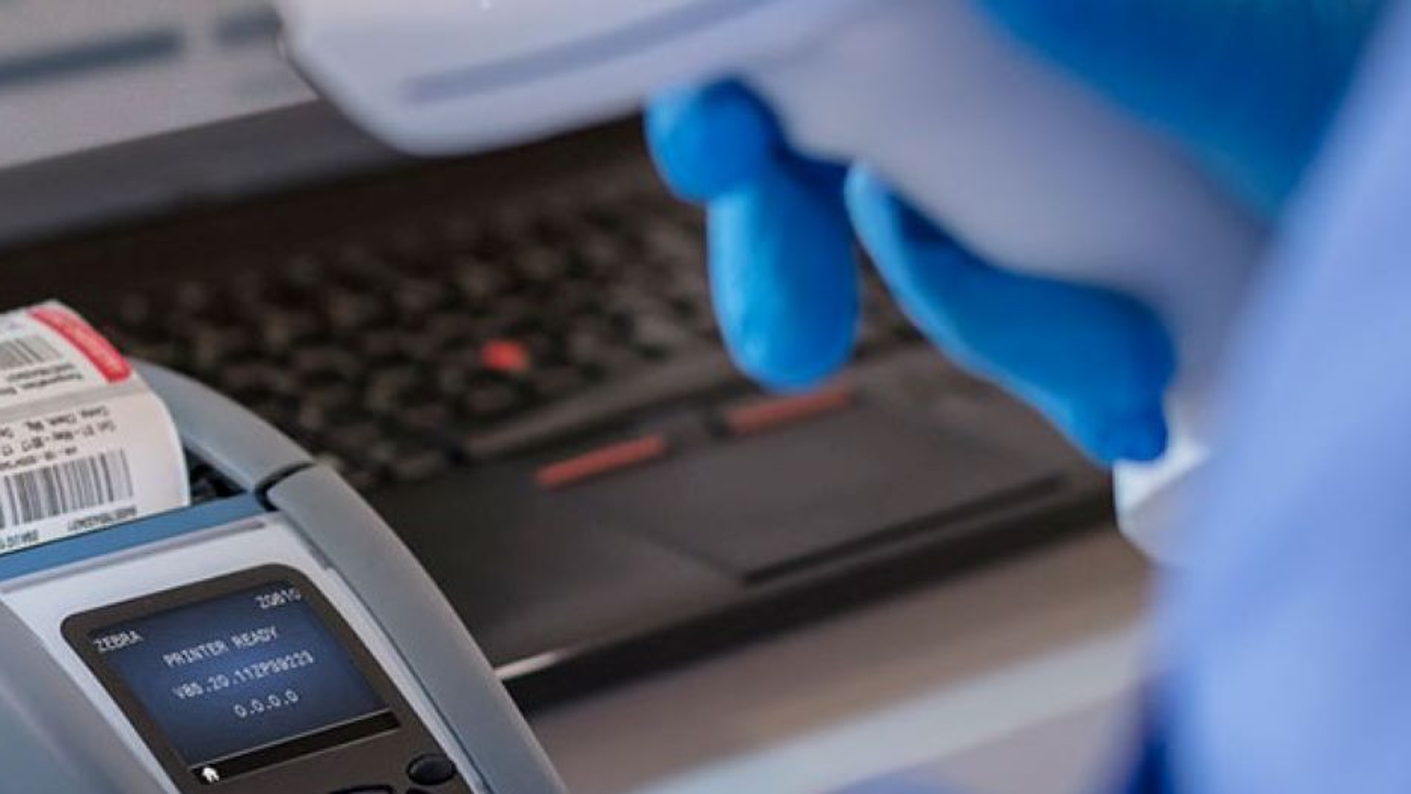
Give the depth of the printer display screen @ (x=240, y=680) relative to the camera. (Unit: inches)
Roughly 29.2 in from the viewpoint.
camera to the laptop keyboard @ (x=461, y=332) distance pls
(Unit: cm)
102.5 cm or so.
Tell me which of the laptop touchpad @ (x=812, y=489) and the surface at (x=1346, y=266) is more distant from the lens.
The laptop touchpad @ (x=812, y=489), by depth.
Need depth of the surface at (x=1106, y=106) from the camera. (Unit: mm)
It's about 745 mm away.
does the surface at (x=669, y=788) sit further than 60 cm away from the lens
Yep.
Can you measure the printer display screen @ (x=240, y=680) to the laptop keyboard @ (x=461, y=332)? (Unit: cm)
Close to 29.6 cm.
